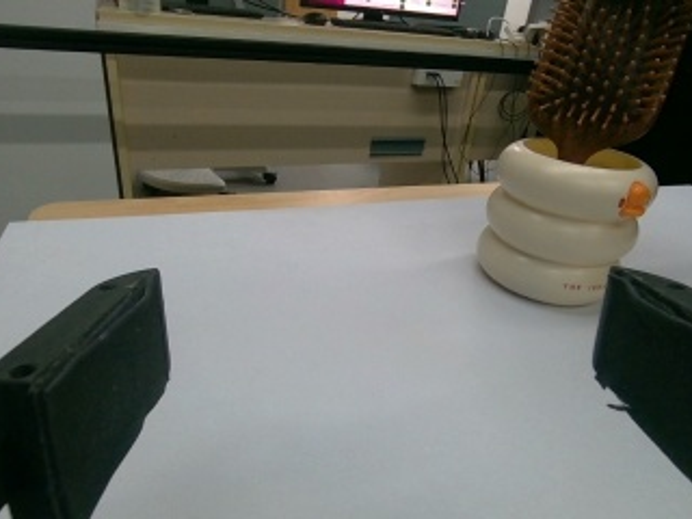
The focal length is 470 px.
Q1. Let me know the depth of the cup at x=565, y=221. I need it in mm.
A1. It's about 309 millimetres away.

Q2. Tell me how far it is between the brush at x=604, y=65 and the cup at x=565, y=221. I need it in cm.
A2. Around 10.4 centimetres, point to point.

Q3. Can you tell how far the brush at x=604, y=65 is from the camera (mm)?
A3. The depth is 308 millimetres.

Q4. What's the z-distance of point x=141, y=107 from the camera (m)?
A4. I'd say 1.291 metres.

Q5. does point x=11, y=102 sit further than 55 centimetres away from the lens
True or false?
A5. true

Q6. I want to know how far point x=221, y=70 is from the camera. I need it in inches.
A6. Around 52.2 inches.

